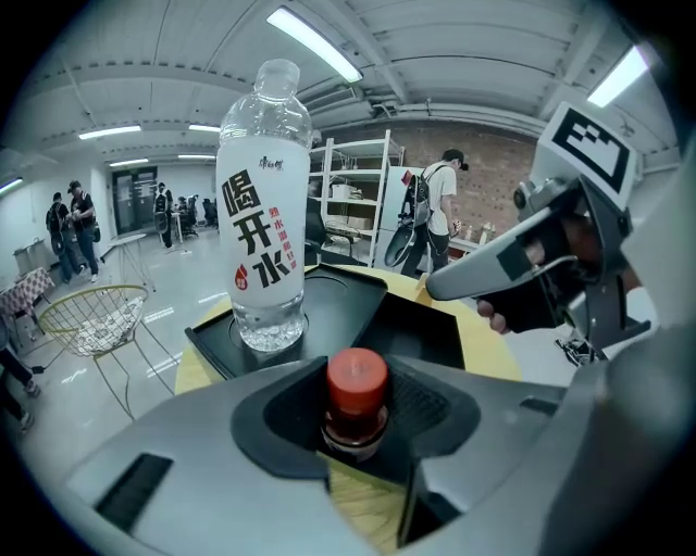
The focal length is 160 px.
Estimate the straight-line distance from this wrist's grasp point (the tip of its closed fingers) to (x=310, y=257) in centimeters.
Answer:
137.1

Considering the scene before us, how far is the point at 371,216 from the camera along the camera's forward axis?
8.843 feet

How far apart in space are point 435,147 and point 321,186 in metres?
1.961

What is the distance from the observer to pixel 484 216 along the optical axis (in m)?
1.860

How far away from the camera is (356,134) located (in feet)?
8.040

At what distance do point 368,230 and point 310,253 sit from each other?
1165 millimetres

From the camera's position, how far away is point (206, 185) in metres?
3.931

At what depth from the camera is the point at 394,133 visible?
84.04 inches

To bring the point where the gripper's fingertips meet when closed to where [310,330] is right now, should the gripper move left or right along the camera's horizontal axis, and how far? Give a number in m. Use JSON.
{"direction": "left", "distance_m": 0.049}

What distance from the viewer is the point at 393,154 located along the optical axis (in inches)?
85.18

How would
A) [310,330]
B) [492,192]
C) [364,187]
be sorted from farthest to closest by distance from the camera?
[364,187] → [492,192] → [310,330]

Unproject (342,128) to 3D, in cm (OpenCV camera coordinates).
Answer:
(-14.0, -286.7, 253.7)

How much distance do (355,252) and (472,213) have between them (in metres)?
1.891

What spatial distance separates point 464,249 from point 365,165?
210.6cm

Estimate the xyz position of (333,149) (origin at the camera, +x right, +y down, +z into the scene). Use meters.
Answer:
(-0.249, -1.990, 2.181)

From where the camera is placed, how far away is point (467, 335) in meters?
0.292

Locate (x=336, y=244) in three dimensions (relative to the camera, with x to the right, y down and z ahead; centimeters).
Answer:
(-21.2, -52.7, 270.3)

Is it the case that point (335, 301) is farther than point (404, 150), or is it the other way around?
point (404, 150)

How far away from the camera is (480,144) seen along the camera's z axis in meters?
1.563

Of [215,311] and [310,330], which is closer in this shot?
[310,330]

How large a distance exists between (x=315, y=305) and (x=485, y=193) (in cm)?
276.6

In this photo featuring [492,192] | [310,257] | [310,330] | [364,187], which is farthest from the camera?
[364,187]

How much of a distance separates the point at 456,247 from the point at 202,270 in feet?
11.340

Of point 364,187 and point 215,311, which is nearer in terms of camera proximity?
point 215,311

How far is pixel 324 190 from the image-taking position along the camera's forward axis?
8.051 ft

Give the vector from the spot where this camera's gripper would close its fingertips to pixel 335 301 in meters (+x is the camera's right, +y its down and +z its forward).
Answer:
(-0.026, -0.020, 0.108)
